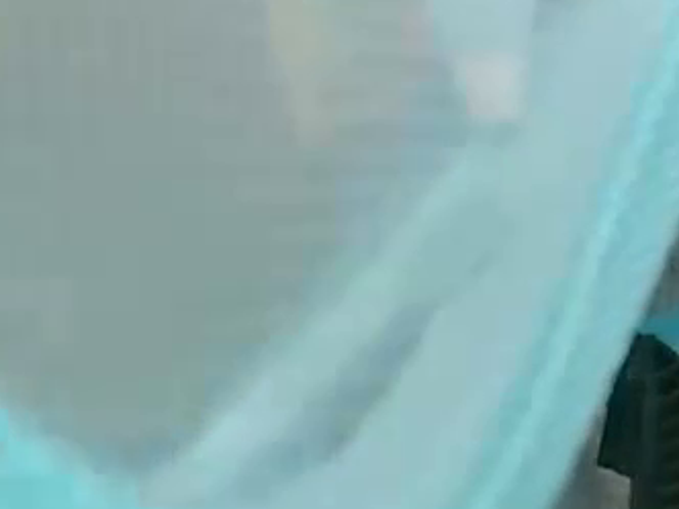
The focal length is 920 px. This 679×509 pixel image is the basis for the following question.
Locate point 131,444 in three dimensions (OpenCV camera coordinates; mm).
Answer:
(-30, 28, 140)

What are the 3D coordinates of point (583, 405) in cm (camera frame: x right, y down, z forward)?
(3.8, 2.4, 14.4)

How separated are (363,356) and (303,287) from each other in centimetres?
1.4

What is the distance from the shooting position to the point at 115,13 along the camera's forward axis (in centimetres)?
13.4

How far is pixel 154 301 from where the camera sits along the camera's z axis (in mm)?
139

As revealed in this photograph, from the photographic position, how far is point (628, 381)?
133 millimetres

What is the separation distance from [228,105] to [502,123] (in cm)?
4.4

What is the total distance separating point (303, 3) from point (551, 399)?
0.07 meters

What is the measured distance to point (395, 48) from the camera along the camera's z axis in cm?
14.4

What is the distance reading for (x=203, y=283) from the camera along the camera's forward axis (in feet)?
0.46

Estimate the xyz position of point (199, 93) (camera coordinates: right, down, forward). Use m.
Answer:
(-0.021, -0.024, 0.138)

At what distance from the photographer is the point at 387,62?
144mm

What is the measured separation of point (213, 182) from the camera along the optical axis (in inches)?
5.50

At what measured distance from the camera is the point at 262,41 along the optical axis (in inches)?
5.49

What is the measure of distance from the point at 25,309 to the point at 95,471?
26 mm

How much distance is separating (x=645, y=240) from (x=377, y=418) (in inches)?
2.06

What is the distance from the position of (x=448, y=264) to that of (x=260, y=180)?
32 mm

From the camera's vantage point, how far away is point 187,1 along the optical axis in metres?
0.14
